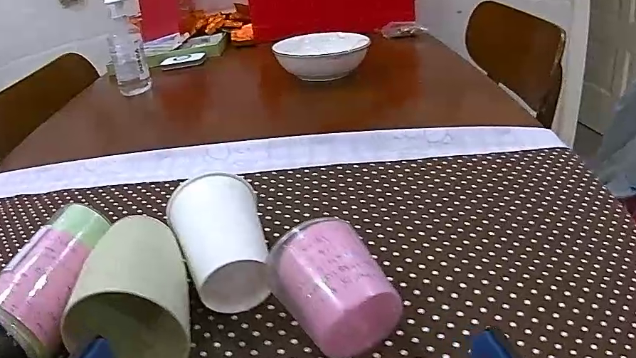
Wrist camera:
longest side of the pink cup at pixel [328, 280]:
8.7 cm.
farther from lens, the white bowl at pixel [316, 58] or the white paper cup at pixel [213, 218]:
The white bowl.
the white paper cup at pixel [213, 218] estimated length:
10.4 cm.
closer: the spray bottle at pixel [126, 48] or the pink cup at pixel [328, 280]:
The pink cup.
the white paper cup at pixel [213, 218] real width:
5.6 cm.
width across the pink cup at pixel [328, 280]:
5.7 cm.
